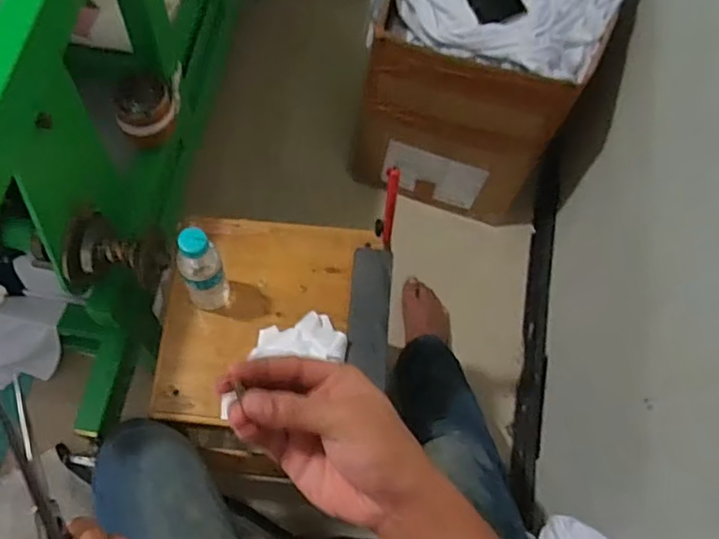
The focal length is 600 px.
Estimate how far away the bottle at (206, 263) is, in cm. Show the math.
Edge pixels: (185, 227), (218, 310)
Real size ≈ 10.4 cm
Apparent size = sqrt((218 - 185)^2 + (310 - 227)^2) = 89 px
Depth = focal length * real size / apparent size = 600 * 10.4 / 89 = 70.1 cm
